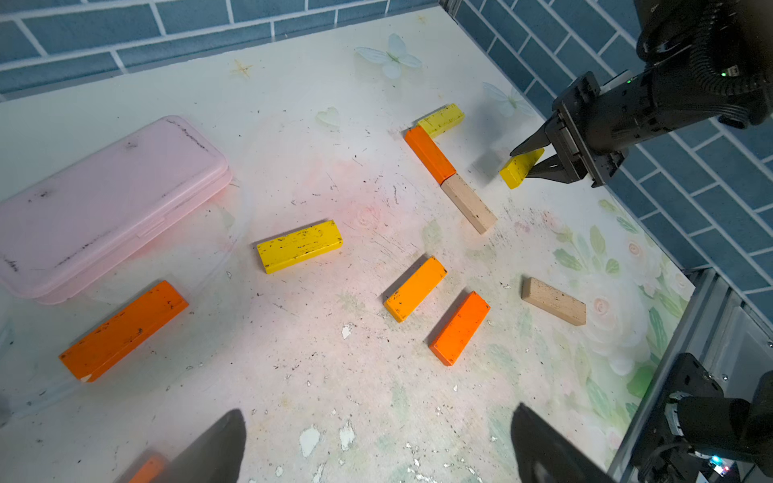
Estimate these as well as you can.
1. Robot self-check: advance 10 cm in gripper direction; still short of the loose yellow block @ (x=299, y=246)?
yep
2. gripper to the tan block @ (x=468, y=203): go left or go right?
right
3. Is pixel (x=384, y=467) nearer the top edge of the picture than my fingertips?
nope
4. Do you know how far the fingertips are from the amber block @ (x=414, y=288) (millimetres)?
around 223 mm
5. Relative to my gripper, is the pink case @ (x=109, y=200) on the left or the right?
left
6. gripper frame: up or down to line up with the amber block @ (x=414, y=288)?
down
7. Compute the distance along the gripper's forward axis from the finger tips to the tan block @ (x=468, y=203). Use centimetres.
around 30 cm
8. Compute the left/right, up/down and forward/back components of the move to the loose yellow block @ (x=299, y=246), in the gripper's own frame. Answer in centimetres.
9 cm left, 4 cm down, 21 cm forward
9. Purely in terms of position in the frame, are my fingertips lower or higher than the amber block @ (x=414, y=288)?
lower
